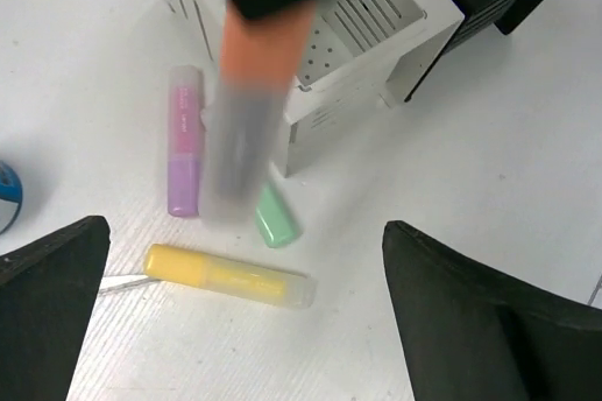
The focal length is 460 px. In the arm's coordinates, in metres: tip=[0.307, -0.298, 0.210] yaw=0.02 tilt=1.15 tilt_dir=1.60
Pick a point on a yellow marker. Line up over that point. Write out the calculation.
Yellow marker: at (185, 267)
Spot straight below the gripper: (258, 266)
Offset right in the picture ≈ -0.050 m
Offset up in the picture ≈ -0.002 m
Picture right, in the arm's axes = (cos(yaw), sin(yaw)) = (cos(0.02), sin(0.02)) = (1.000, 0.020)
Picture up, in the arm's axes = (-sin(yaw), cos(yaw)) = (-0.020, 1.000)
Move = offset right * picture right + offset up * picture up = -0.050 * (1.000, 0.020) + (-0.002) * (-0.020, 1.000) = (-0.050, -0.003) m
Goal = tip + move = (0.307, -0.298) + (-0.050, -0.003) = (0.257, -0.301) m
Length of the move = sqrt((-0.050)^2 + (-0.003)^2) = 0.050 m
Lined up to begin with (within 0.02 m)? 0.050 >= 0.02, so no
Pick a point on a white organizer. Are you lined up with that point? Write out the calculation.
White organizer: at (382, 28)
Spot straight below the gripper: (258, 266)
Offset right in the picture ≈ 0.078 m
Offset up in the picture ≈ 0.134 m
Picture right, in the arm's axes = (cos(yaw), sin(yaw)) = (cos(0.02), sin(0.02)) = (1.000, 0.020)
Picture up, in the arm's axes = (-sin(yaw), cos(yaw)) = (-0.020, 1.000)
Move = offset right * picture right + offset up * picture up = 0.078 * (1.000, 0.020) + 0.134 * (-0.020, 1.000) = (0.075, 0.136) m
Goal = tip + move = (0.307, -0.298) + (0.075, 0.136) = (0.382, -0.162) m
Length of the move = sqrt(0.075^2 + 0.136^2) = 0.155 m
Lined up (within 0.02 m)? 0.155 >= 0.02, so no
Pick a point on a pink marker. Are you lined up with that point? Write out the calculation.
Pink marker: at (185, 78)
Spot straight below the gripper: (258, 266)
Offset right in the picture ≈ -0.056 m
Offset up in the picture ≈ 0.142 m
Picture right, in the arm's axes = (cos(yaw), sin(yaw)) = (cos(0.02), sin(0.02)) = (1.000, 0.020)
Picture up, in the arm's axes = (-sin(yaw), cos(yaw)) = (-0.020, 1.000)
Move = offset right * picture right + offset up * picture up = -0.056 * (1.000, 0.020) + 0.142 * (-0.020, 1.000) = (-0.059, 0.141) m
Goal = tip + move = (0.307, -0.298) + (-0.059, 0.141) = (0.248, -0.157) m
Length of the move = sqrt((-0.059)^2 + 0.141^2) = 0.153 m
Lined up (within 0.02 m)? 0.153 >= 0.02, so no
